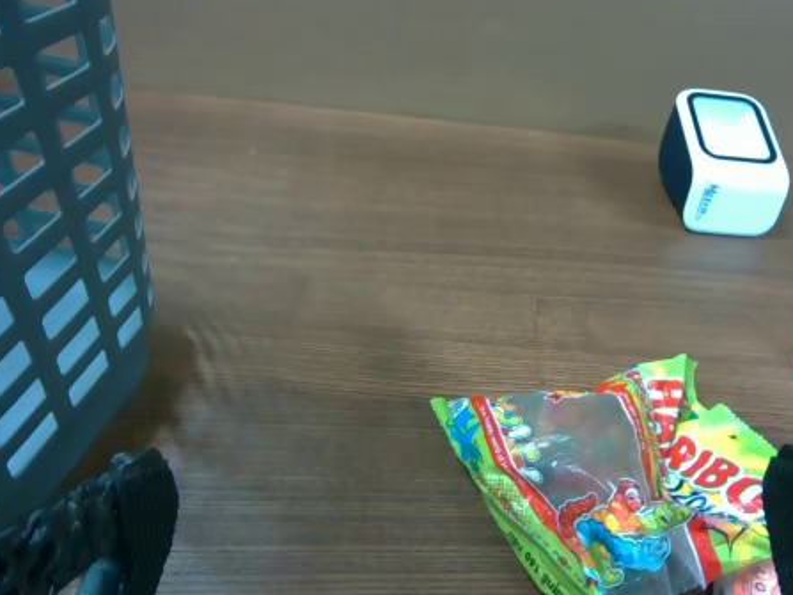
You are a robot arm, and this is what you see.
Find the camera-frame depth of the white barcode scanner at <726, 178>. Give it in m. Somewhere near 0.483m.
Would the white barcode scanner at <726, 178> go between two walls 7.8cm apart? no
